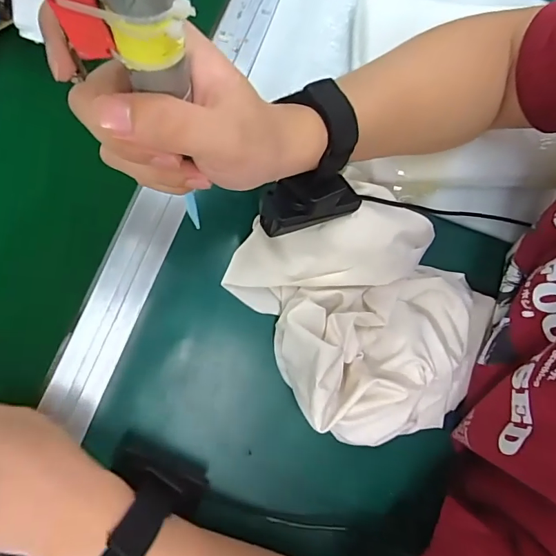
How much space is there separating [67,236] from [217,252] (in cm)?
13.5

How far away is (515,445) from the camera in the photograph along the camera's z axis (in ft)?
0.948

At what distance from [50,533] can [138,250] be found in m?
0.199

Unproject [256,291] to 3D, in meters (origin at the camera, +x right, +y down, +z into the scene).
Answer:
(-0.017, 0.011, 0.374)

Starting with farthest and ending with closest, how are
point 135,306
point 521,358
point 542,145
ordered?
point 542,145 → point 135,306 → point 521,358

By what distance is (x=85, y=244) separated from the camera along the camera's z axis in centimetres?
39.6

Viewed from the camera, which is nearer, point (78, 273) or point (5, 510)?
point (5, 510)

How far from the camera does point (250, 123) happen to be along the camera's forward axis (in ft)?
0.680

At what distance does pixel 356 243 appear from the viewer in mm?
345

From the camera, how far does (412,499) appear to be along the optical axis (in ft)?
1.241

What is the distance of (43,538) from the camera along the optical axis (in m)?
0.260

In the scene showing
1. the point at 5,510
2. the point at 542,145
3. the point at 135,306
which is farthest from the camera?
the point at 542,145

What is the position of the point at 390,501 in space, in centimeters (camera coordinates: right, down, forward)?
(9.4, 18.7, 37.7)

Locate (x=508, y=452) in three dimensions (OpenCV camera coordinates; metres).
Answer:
(0.148, 0.112, 0.289)

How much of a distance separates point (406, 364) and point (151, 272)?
0.211 m

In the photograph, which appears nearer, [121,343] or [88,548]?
[88,548]

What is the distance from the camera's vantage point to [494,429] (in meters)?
0.316

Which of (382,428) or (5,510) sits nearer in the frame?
(5,510)

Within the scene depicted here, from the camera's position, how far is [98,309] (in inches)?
14.11

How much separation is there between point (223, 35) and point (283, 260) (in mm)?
207

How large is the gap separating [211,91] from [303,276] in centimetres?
18.7

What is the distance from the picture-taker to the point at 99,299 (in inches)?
14.13

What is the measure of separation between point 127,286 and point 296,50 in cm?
25.3
